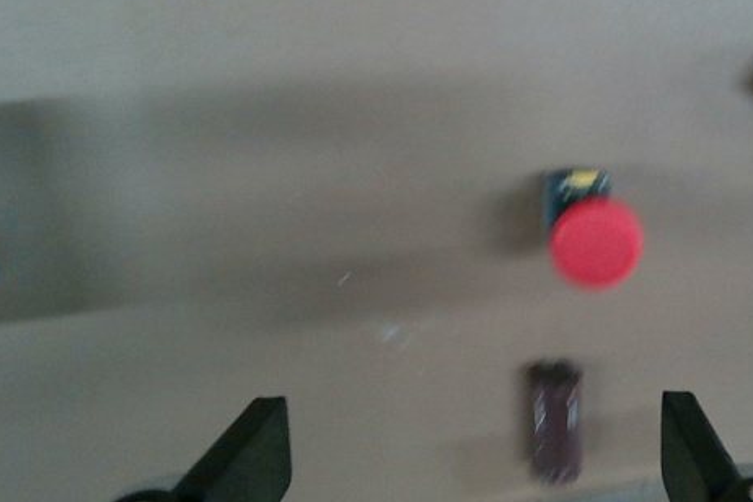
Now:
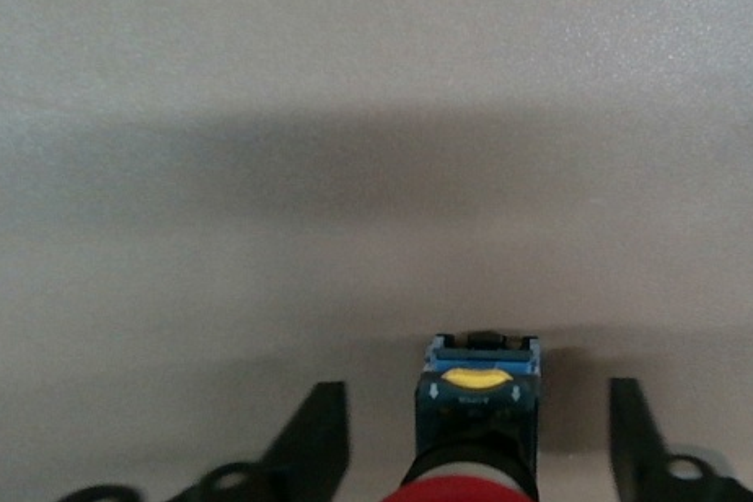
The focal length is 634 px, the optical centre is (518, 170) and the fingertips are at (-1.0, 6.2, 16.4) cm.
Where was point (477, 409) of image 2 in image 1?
[584, 194]
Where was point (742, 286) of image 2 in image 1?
[703, 142]
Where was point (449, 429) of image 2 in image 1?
[569, 204]
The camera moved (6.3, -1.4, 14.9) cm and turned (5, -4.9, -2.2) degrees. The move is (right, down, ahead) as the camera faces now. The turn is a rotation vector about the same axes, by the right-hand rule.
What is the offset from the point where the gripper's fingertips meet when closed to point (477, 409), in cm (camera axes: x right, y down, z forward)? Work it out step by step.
Match in image 1: (584, 194)
Lens distortion: small
With the camera's turn undone = (584, 194) rotated by (-5, 4.9, 2.2) degrees = (638, 254)
Disparity in x = 638 - 477 = 161 px
Pixels from centre = 638 - 518 = 120 px
Depth = (focal length * move right - pixels from centre * move ahead) / disparity = (634 * 6.3 - 120 * 14.9) / 161 = (3994.2 - 1788) / 161 = 2206.2 / 161 = 13.7 cm
Right of the camera = (x - centre x) * depth / focal length = (477 - 518) * 13.7 / 634 = -0.9 cm
Down from the camera = (y - centre y) * depth / focal length = (409 - 170) * 13.7 / 634 = 5.2 cm
Offset = (right, down, depth) - fingertips = (-0.9, 5.2, 13.7) - (-1.0, 6.2, 16.4) = (0.1, -1.0, -2.7) cm
Would closing now pinch that exact spot? maybe
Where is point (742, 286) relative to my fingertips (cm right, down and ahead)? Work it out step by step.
Match in image 1: (703, 142)
Lens distortion: small
With the camera's turn undone = (703, 142) rotated by (-5, 4.9, 2.2) degrees = (764, 206)
Disparity in y = 206 - 286 = -80 px
Pixels from centre = 206 - 170 = 36 px
Depth = (focal length * move down - pixels from centre * move ahead) / disparity = (634 * (-1.4) - 36 * 14.9) / (-80) = (-887.6 - 536.4) / (-80) = -1424 / (-80) = 17.8 cm
Right of the camera = (x - centre x) * depth / focal length = (742 - 518) * 17.8 / 634 = 6.3 cm
Down from the camera = (y - centre y) * depth / focal length = (286 - 170) * 17.8 / 634 = 3.3 cm
Offset = (right, down, depth) - fingertips = (6.3, 3.3, 17.8) - (-1.0, 6.2, 16.4) = (7.3, -2.9, 1.4) cm
Would closing now pinch that exact spot? no
